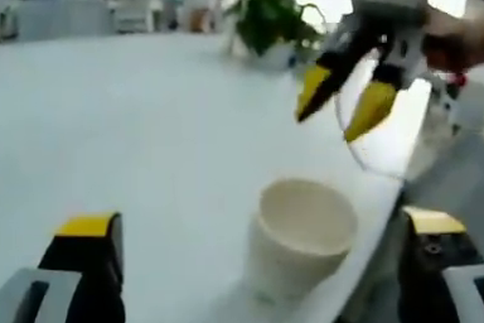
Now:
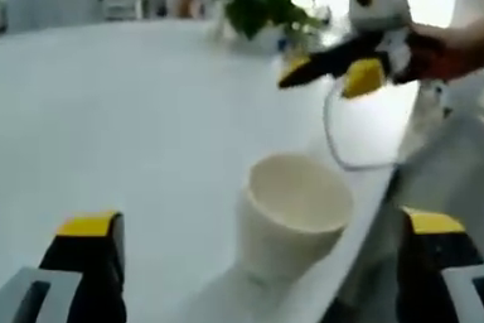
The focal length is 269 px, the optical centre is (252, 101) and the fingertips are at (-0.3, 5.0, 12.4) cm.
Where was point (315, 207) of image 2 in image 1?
[322, 230]
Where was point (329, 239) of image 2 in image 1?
[334, 260]
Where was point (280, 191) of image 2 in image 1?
[289, 215]
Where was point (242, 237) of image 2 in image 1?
[251, 258]
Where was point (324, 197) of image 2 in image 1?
[330, 220]
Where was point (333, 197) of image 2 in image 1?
[339, 220]
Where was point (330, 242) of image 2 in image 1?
[336, 263]
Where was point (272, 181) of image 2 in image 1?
[282, 206]
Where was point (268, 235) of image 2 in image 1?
[276, 257]
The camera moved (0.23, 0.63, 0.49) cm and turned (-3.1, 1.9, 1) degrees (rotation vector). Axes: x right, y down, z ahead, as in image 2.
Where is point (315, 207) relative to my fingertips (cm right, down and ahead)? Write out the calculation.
Same point in image 1: (322, 230)
Lens distortion: too large to triangulate
Depth ~ 16.7 cm
Right of the camera ~ 4.2 cm
Down from the camera ~ 7.1 cm
Offset = (right, down, depth) - fingertips = (4.2, 7.1, 16.7) - (-0.3, 5.0, 12.4) = (4.5, 2.1, 4.3) cm
Between the fingers? no
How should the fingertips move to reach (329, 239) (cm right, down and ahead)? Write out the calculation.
Same point in image 1: (334, 260)
Lens distortion: too large to triangulate
Depth ~ 13.9 cm
Right of the camera ~ 4.5 cm
Down from the camera ~ 8.1 cm
Offset = (right, down, depth) - fingertips = (4.5, 8.1, 13.9) - (-0.3, 5.0, 12.4) = (4.8, 3.1, 1.5) cm
Between the fingers? no
